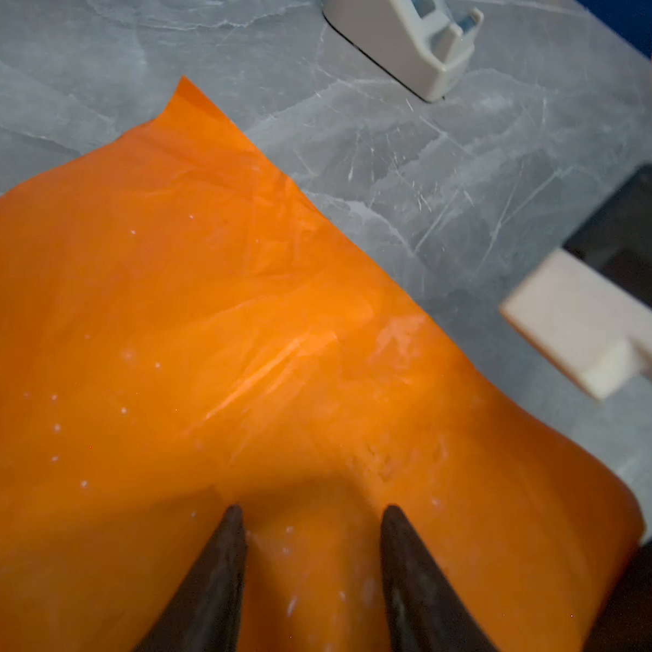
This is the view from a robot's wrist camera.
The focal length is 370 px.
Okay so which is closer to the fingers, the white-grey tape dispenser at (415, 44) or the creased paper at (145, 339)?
creased paper
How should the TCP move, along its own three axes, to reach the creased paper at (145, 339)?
left: 4.7 cm; up: 3.6 cm; forward: 3.0 cm
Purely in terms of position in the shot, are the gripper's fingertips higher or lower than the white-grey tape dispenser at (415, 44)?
lower
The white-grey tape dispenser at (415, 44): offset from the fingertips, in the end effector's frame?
right: 7.7 cm; up: 13.5 cm; forward: 25.5 cm
